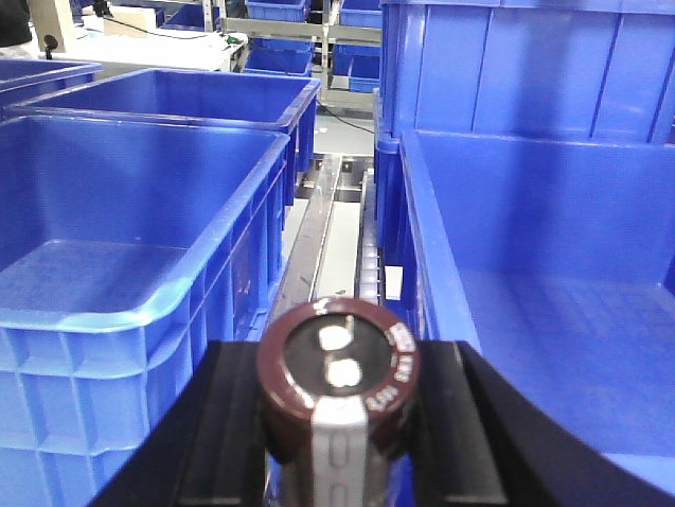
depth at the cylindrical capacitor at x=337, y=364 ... 0.093 metres.
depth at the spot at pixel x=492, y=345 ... 0.506 metres.
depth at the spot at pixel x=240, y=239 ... 0.379 metres.
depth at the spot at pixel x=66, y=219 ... 0.631 metres.
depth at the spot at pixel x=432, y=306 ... 0.250 metres.
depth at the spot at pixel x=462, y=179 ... 0.579 metres.
